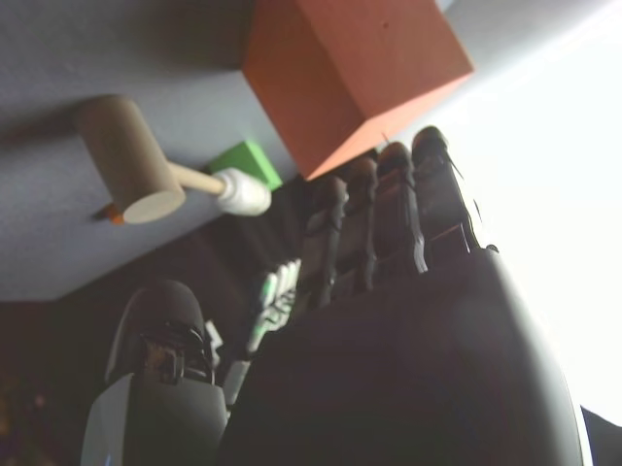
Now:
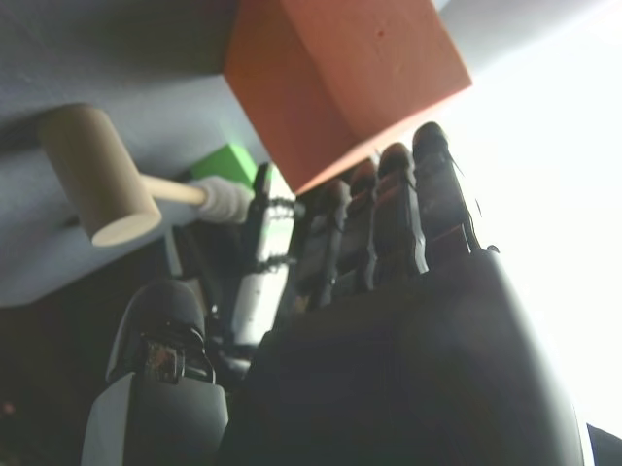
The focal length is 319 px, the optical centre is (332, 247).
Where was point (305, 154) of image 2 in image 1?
[317, 140]
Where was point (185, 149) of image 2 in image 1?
[207, 143]
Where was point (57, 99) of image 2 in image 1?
[94, 89]
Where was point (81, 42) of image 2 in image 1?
[117, 35]
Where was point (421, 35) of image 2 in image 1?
[424, 25]
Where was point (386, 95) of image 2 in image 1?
[391, 80]
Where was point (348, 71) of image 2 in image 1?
[356, 58]
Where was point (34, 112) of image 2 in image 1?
[74, 101]
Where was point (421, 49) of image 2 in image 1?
[424, 37]
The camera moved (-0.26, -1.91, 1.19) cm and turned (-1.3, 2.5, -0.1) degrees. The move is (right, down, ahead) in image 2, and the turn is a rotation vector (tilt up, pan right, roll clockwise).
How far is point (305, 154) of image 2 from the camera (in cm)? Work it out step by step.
Match in image 1: (317, 140)
Lens distortion: small
Corrected for the turn = (317, 140) rotated by (1.3, -2.5, 0.1) degrees = (303, 132)
Disparity in y = 132 - 154 = -22 px
Pixels from centre = 132 - 247 = -115 px
Depth = (focal length * move down - pixels from centre * move ahead) / disparity = (319 * (-1.91) - (-115) * 1.19) / (-22) = (-609.29 - (-136.85)) / (-22) = -472.44 / (-22) = 21.5 cm
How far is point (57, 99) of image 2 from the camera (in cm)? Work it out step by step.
Match in image 1: (94, 89)
Lens distortion: small
Corrected for the turn = (94, 89) rotated by (1.3, -2.5, 0.1) degrees = (69, 74)
Disparity in y = 74 - 99 = -25 px
Pixels from centre = 74 - 247 = -173 px
Depth = (focal length * move down - pixels from centre * move ahead) / disparity = (319 * (-1.91) - (-173) * 1.19) / (-25) = (-609.29 - (-205.87)) / (-25) = -403.42 / (-25) = 16.1 cm
